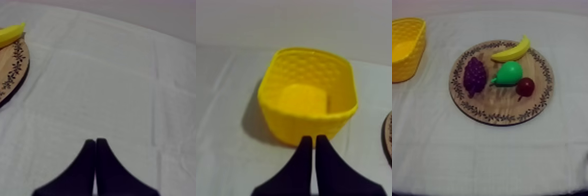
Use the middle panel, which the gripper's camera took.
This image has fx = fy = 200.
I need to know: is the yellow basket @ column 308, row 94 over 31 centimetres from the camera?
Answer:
Yes.
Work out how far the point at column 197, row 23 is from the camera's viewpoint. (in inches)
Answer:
The point at column 197, row 23 sits about 25.6 inches away.
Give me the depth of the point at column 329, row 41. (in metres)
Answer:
The point at column 329, row 41 sits about 0.676 metres away.
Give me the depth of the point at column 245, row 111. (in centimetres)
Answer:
Close to 49.0 centimetres.
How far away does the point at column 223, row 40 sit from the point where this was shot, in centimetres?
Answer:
Close to 69.4 centimetres.
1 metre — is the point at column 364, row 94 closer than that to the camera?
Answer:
Yes.
